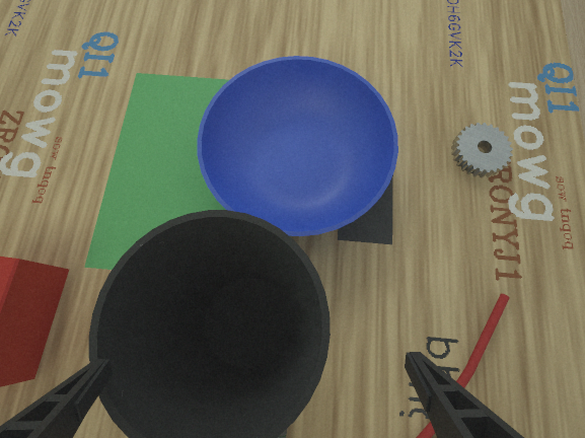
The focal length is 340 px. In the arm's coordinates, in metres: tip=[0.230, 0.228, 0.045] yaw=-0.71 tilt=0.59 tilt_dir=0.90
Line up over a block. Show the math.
Block: pixel (9, 317)
Going straight down, the gripper lands at: (276, 342)
Gap right in the picture: about -0.149 m
Gap up in the picture: about 0.018 m
Picture right, in the arm's axes = (cos(yaw), sin(yaw)) = (cos(-0.71), sin(-0.71)) = (0.758, -0.652)
Picture up, in the arm's axes = (-sin(yaw), cos(yaw)) = (0.652, 0.758)
Move = gap right * picture right + gap up * picture up = -0.149 * (0.758, -0.652) + 0.018 * (0.652, 0.758) = (-0.101, 0.111) m
New position = tip + move = (0.230, 0.228) + (-0.101, 0.111) = (0.129, 0.339) m
Length of the move = sqrt((-0.101)^2 + 0.111^2) = 0.150 m
Lined up before moving (within 0.02 m)? 0.150 >= 0.02, so no
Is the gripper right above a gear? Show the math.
Gear: pixel (488, 143)
Going straight down, the gripper lands at: (276, 342)
Gap right in the picture: about 0.159 m
Gap up in the picture: about 0.138 m
Picture right, in the arm's axes = (cos(yaw), sin(yaw)) = (cos(-0.71), sin(-0.71)) = (0.758, -0.652)
Picture up, in the arm's axes = (-sin(yaw), cos(yaw)) = (0.652, 0.758)
Move = gap right * picture right + gap up * picture up = 0.159 * (0.758, -0.652) + 0.138 * (0.652, 0.758) = (0.210, 0.001) m
New position = tip + move = (0.230, 0.228) + (0.210, 0.001) = (0.440, 0.229) m
Length of the move = sqrt(0.210^2 + 0.001^2) = 0.210 m
Lined up (within 0.02 m)? 0.210 >= 0.02, so no
